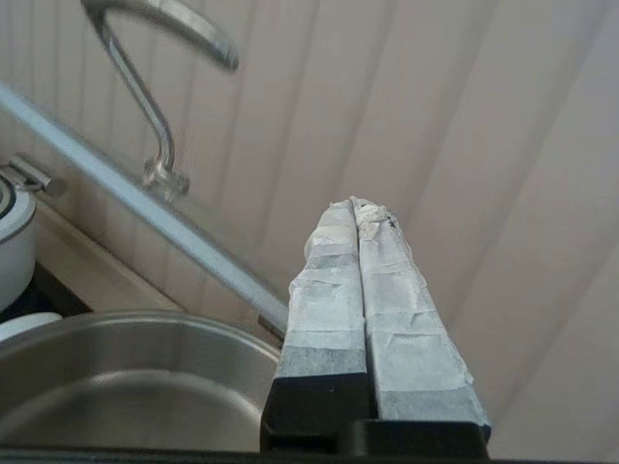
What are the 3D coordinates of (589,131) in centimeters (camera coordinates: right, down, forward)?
(19.2, -7.0, 27.7)

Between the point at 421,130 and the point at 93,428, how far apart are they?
39.6 centimetres

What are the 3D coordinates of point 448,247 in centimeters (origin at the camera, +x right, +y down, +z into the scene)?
(11.8, 1.4, 34.8)

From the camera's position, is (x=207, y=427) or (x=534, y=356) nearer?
(x=534, y=356)

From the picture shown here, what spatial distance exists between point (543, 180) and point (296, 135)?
22.3 centimetres

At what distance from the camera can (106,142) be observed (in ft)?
1.900

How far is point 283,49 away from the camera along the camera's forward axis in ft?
1.292

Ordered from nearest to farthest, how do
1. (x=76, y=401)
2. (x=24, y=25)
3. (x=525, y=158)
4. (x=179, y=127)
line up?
(x=525, y=158), (x=76, y=401), (x=179, y=127), (x=24, y=25)

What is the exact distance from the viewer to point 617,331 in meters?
0.292

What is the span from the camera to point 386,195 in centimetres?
36.8

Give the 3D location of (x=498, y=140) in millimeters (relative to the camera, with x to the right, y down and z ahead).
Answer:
(143, -69, 309)

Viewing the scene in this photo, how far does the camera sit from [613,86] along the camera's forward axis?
26.5 cm

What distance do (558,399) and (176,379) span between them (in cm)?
35.9

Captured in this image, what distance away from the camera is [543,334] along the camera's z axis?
0.320 meters

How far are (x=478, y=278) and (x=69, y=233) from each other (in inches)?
24.41

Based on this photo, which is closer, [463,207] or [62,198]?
[463,207]

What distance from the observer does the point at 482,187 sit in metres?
0.322

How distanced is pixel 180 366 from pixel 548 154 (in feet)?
1.293

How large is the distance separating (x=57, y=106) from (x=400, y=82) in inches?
21.00

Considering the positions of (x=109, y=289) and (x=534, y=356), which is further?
(x=109, y=289)

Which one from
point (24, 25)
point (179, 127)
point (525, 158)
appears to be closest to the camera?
point (525, 158)

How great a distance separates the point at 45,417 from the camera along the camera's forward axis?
0.374m

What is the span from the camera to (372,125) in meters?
0.362
